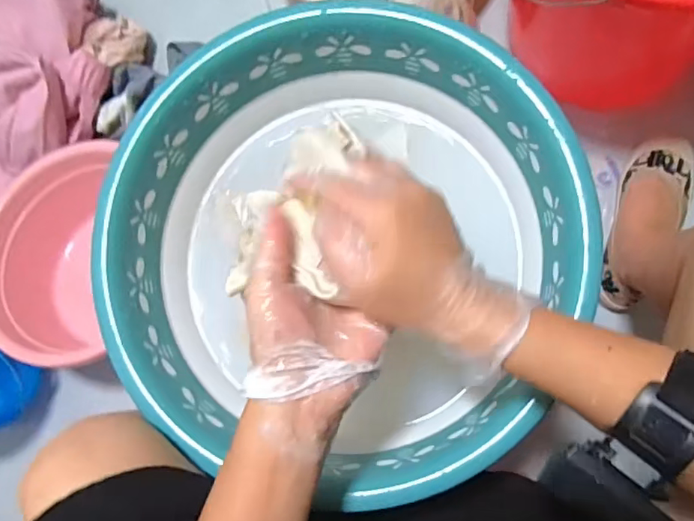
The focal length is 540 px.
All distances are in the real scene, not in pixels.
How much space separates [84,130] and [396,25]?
1.894 feet

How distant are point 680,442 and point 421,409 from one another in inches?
8.84

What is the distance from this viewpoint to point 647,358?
0.26 meters

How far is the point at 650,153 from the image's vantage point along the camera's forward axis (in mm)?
714

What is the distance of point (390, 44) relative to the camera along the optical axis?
43.5cm

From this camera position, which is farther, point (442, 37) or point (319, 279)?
point (442, 37)

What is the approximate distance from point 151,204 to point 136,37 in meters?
0.52

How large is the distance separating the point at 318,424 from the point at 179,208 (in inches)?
10.58

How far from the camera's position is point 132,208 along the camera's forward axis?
444mm

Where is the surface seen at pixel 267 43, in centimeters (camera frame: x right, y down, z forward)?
(-6.2, -16.9, 44.4)

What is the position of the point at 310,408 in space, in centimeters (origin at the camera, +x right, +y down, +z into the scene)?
(-2.0, 8.3, 29.2)

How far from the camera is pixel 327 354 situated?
300mm

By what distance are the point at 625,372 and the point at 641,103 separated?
22.93 inches

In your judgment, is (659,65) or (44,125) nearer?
(659,65)

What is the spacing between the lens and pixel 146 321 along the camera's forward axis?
43.6 cm

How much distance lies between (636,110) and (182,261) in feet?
2.03

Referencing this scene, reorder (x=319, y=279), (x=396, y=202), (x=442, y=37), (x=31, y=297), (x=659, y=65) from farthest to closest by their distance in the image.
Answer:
(x=31, y=297) > (x=659, y=65) > (x=442, y=37) > (x=319, y=279) > (x=396, y=202)

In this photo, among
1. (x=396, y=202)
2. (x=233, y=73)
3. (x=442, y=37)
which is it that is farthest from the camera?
(x=233, y=73)

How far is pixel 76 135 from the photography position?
2.660ft

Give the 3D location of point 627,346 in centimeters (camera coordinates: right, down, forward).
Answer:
(14.4, 4.5, 26.8)

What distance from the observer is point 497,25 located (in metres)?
0.81

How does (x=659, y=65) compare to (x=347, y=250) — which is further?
(x=659, y=65)

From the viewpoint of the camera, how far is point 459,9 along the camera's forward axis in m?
0.73
